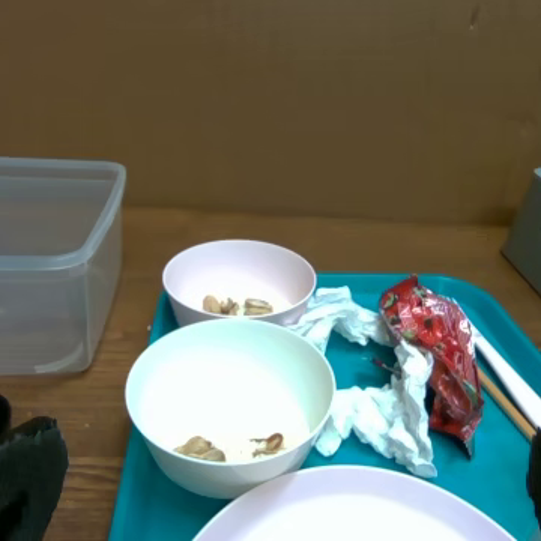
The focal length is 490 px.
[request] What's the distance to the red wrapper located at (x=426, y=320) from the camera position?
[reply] 34.3cm
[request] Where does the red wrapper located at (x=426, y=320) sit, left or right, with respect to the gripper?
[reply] right
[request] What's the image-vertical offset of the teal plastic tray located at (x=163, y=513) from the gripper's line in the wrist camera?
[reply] down 15.3cm
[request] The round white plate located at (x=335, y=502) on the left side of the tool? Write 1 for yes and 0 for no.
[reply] 0
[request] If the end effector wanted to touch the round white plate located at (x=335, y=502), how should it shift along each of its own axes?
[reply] right 2.0cm, then down 14.8cm, then forward 10.5cm
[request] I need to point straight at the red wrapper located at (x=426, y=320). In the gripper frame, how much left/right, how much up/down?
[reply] right 8.9cm, then down 10.9cm
